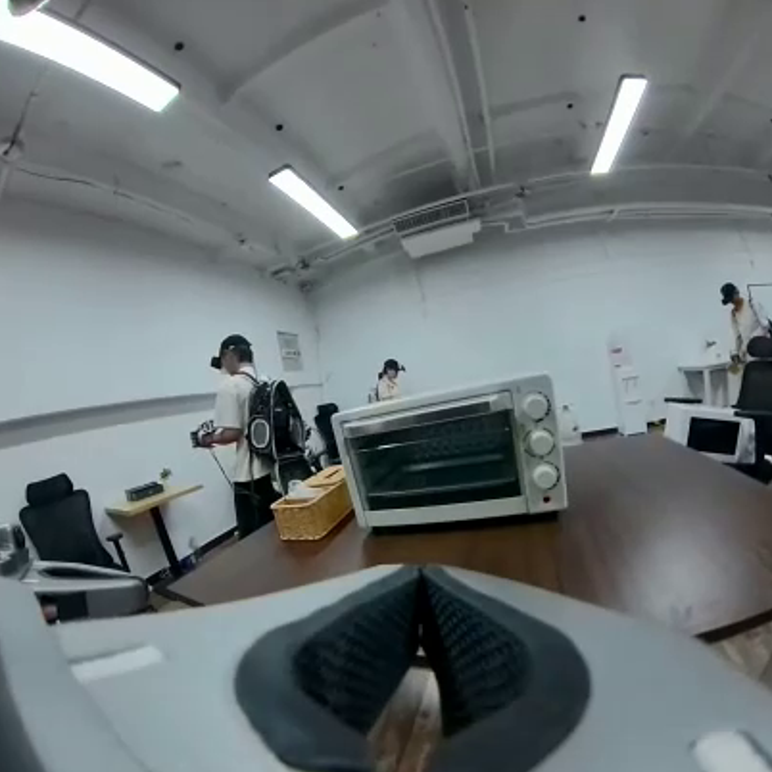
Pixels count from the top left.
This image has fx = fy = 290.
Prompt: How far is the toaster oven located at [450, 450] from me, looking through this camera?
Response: about 21.1 inches

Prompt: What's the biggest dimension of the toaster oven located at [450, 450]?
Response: about 16.3 inches

